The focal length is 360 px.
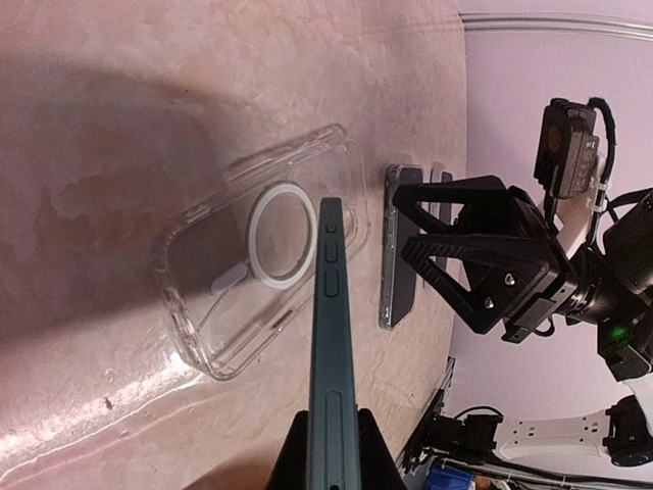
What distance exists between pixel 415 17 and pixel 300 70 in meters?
0.24

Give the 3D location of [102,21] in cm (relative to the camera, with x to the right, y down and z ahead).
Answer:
(-7.5, -7.4, 8.7)

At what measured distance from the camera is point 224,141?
145 millimetres

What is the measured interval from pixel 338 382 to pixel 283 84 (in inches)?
5.91

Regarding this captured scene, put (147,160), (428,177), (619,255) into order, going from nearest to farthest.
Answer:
(147,160) → (619,255) → (428,177)

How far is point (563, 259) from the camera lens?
18.3 centimetres

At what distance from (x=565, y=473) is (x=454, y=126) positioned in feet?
2.80

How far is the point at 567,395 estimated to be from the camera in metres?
0.63

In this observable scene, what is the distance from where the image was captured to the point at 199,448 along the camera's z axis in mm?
147

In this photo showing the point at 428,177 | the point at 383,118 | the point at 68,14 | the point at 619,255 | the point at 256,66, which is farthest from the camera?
the point at 428,177

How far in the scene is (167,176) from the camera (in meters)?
0.12

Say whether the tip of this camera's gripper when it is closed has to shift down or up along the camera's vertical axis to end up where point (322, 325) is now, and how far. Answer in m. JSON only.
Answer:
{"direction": "up", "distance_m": 0.032}

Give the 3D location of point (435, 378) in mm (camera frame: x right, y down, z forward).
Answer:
(193, 239, 602)

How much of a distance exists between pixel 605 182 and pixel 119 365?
248 millimetres

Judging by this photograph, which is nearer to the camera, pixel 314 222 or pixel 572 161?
pixel 572 161

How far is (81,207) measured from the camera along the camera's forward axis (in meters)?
0.10

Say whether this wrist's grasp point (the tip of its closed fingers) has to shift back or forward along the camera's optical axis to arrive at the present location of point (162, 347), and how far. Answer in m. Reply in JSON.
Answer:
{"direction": "forward", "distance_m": 0.034}

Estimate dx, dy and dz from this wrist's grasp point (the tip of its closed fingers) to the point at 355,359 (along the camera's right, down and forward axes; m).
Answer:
(0.021, 0.042, 0.190)

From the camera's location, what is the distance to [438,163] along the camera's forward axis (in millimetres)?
439

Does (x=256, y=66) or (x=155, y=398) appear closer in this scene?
(x=155, y=398)

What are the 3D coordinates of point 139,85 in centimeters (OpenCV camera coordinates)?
(-6.6, -5.6, 10.6)

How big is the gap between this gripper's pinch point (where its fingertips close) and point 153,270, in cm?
8.3

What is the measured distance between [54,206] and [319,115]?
0.503 feet

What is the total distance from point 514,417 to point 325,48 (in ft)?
2.77

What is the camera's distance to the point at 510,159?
2.105 ft

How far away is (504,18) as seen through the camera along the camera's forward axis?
22.20 inches

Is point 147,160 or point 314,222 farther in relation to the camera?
point 314,222
